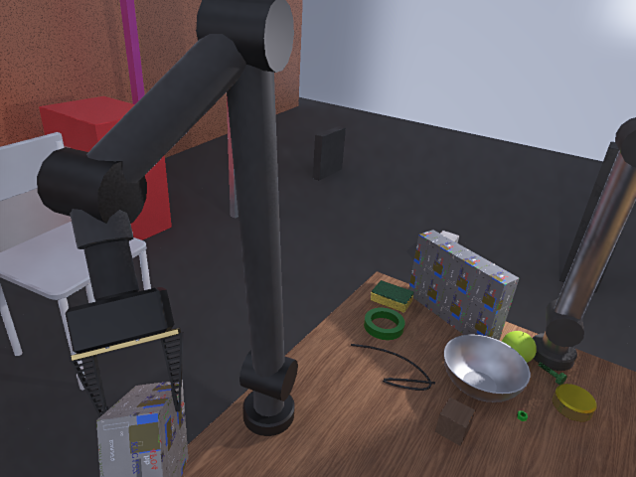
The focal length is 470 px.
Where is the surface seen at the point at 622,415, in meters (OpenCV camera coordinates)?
(0.687, 0.400, 1.059)

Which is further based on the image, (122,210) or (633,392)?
(633,392)

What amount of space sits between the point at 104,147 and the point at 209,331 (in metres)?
1.73

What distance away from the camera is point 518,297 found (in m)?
2.56

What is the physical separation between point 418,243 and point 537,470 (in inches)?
24.48

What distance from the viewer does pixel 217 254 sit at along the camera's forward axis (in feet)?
9.05

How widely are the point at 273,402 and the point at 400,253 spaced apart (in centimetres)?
206.3

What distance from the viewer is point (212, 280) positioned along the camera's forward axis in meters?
2.52

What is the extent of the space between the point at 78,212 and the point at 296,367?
0.56 meters

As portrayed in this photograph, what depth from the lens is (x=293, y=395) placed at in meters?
1.05

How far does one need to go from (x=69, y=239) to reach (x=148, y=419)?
1670mm

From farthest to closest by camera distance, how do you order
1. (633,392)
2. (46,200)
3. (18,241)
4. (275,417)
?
1. (18,241)
2. (633,392)
3. (275,417)
4. (46,200)

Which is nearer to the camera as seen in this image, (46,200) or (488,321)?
(46,200)

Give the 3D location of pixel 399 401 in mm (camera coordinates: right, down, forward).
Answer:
(184, 367, 1055)

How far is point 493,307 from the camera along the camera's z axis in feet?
3.83

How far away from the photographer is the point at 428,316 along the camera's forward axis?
4.386 ft

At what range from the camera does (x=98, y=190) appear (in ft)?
1.70

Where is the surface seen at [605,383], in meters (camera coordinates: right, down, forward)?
(0.703, 0.353, 1.147)

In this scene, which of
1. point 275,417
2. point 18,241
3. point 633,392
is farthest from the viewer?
point 18,241

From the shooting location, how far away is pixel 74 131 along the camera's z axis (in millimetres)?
2491

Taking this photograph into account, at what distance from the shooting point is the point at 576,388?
1.08m

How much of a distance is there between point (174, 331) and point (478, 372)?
2.764 feet

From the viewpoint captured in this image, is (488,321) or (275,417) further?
(488,321)
